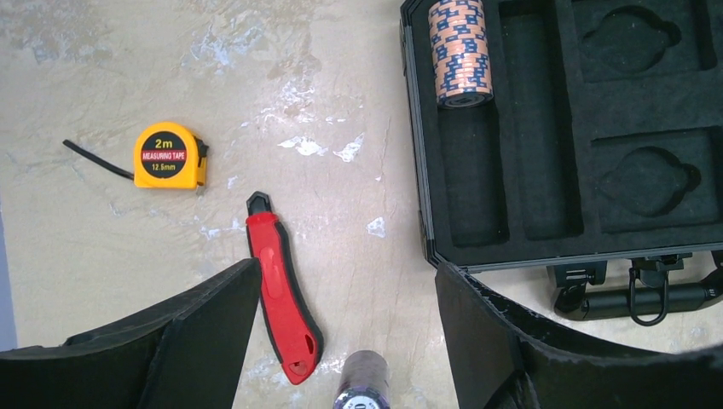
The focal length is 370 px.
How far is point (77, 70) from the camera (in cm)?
33.5
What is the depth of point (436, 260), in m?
0.261
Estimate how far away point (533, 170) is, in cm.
27.2
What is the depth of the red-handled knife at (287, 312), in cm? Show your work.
Physical size ≈ 15.4 cm
Edges: (249, 199), (309, 375)
Size in pixels = sqrt((309 - 249)^2 + (375 - 199)^2) = 186 px
Distance from the camera = focal length * physical size / size in pixels = 370 * 15.4 / 186 = 30.6 cm
